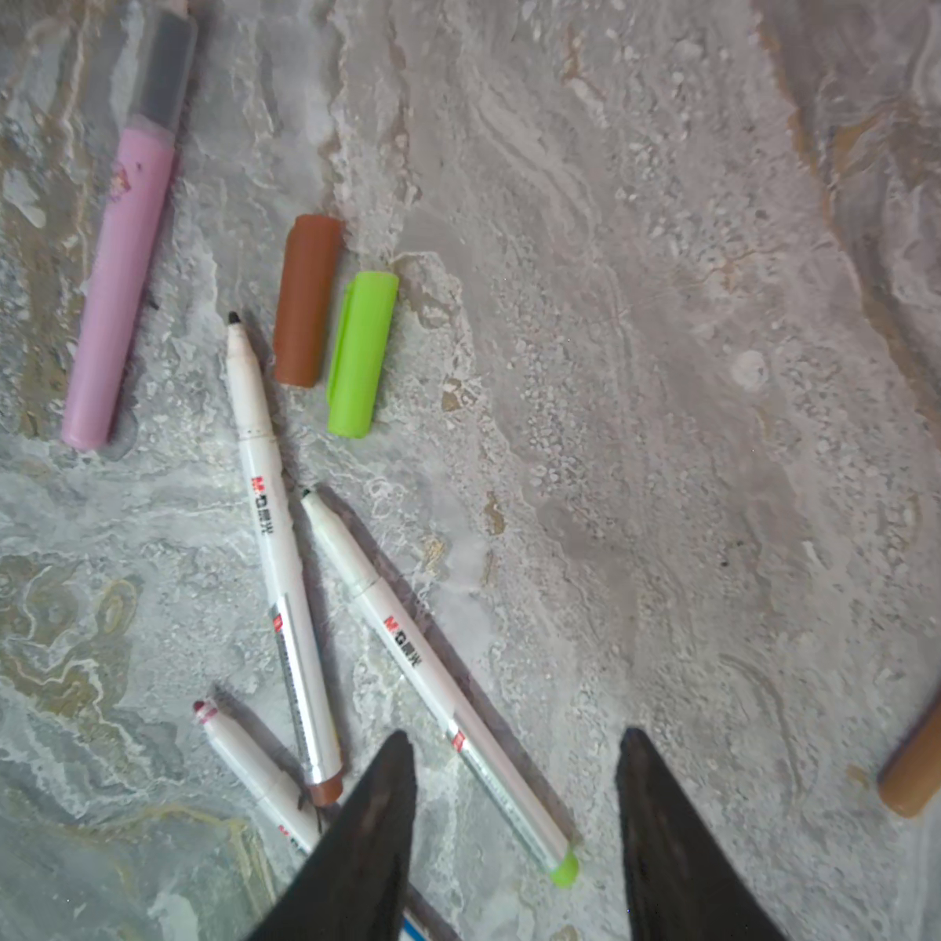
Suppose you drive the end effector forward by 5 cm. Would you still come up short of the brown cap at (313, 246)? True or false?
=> true
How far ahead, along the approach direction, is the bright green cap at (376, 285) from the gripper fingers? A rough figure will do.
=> Moving straight along its axis, the tool tip reaches the level of the bright green cap at (376, 285) after 8 cm.
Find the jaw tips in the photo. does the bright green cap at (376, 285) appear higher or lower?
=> In the photo, the bright green cap at (376, 285) appears higher than the jaw tips.
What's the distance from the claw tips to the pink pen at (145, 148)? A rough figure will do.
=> The distance separating the pink pen at (145, 148) from the fingertips is 16 cm.
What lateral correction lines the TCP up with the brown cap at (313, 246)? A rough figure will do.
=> Relative to the jaws, the side-to-side position of the brown cap at (313, 246) is 5 cm left.
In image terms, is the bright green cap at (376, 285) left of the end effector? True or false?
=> true
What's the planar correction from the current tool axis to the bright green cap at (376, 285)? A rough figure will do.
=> To center the bright green cap at (376, 285) on the tool axis, the gripper moves 4 cm left and 6 cm up.
